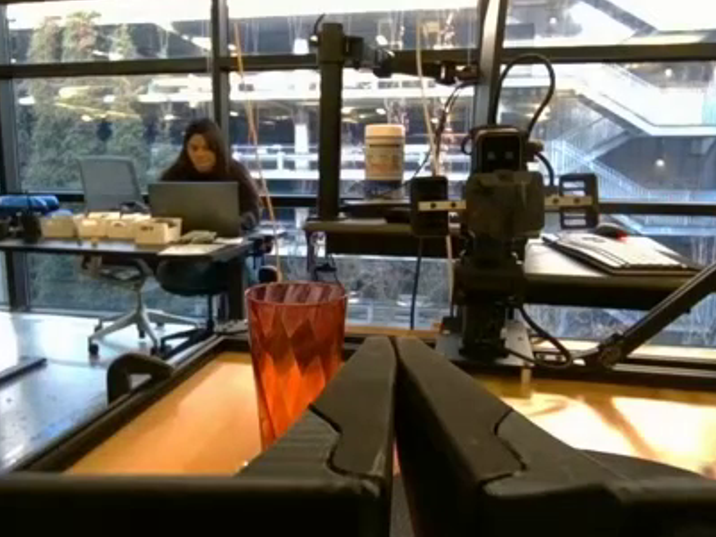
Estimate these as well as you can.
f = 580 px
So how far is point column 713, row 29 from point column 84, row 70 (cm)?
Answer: 332.4 centimetres
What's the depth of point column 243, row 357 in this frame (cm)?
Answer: 77.9 centimetres
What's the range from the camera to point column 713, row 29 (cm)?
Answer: 276.4 centimetres
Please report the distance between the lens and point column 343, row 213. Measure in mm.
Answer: 1215 millimetres
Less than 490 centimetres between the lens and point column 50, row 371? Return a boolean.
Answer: true
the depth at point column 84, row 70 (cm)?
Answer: 329.8 centimetres
